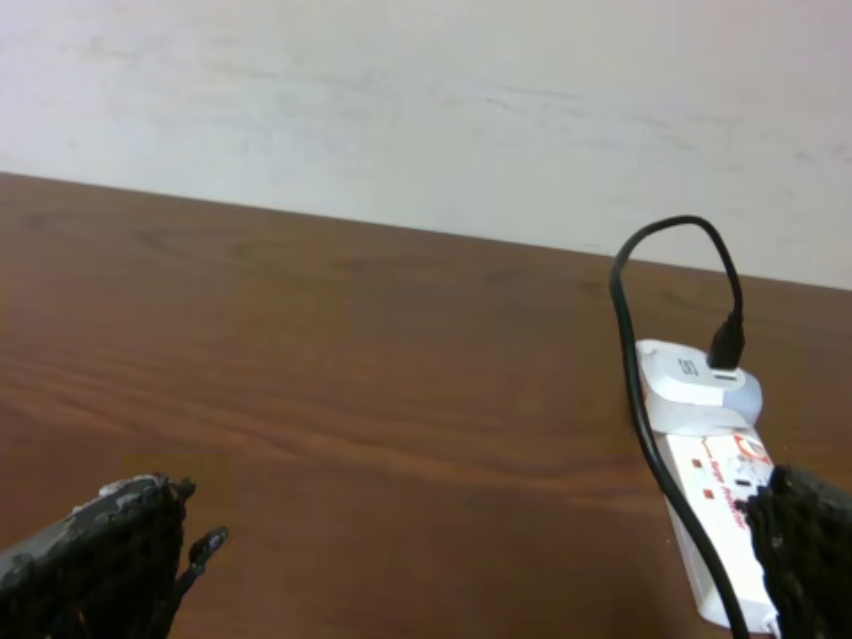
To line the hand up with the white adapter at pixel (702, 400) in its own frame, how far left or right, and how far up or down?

14.0 cm to the right, 11.1 cm down.

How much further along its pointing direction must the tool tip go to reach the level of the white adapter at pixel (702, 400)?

About 21.2 cm.

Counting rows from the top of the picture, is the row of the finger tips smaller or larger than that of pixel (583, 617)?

Smaller.

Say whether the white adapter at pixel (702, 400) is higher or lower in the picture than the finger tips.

Higher.

